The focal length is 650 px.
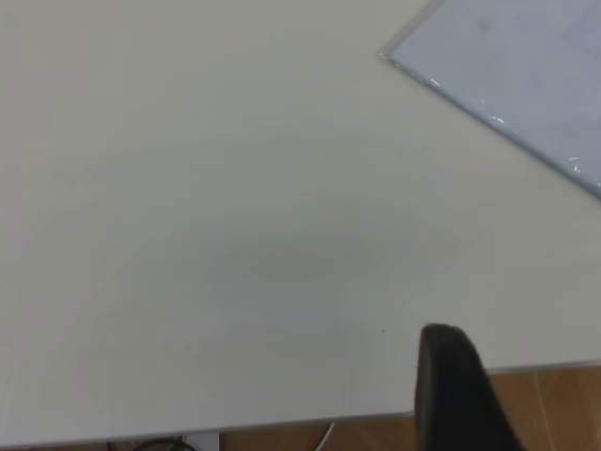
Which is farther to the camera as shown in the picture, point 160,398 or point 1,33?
point 1,33

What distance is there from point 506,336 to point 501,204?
106 millimetres

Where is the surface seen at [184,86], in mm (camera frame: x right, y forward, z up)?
(-102, 570, 122)

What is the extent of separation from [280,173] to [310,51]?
0.415 ft

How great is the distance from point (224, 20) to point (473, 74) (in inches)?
9.04

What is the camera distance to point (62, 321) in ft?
1.585

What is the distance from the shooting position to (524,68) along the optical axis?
0.563 metres

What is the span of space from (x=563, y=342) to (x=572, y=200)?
11.6cm

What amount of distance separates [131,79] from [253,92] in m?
0.109

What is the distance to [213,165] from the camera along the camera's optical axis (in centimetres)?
53.5

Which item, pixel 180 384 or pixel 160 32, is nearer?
pixel 180 384

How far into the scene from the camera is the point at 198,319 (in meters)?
0.480

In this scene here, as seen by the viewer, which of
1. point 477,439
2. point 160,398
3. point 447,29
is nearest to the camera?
point 477,439

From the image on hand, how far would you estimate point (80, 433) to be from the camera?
1.473 ft

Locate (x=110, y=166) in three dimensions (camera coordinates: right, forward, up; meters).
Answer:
(-0.157, 0.538, 0.049)

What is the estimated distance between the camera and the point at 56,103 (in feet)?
1.858

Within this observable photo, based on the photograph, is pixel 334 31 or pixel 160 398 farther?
pixel 334 31

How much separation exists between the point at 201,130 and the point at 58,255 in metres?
0.153

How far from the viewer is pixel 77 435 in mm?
449

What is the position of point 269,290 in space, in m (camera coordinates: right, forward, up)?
(-0.024, 0.488, -0.049)

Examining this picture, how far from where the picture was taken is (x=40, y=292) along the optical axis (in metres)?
0.493

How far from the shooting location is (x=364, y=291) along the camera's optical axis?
485 millimetres

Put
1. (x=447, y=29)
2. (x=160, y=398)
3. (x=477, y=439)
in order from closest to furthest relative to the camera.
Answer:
(x=477, y=439) → (x=160, y=398) → (x=447, y=29)
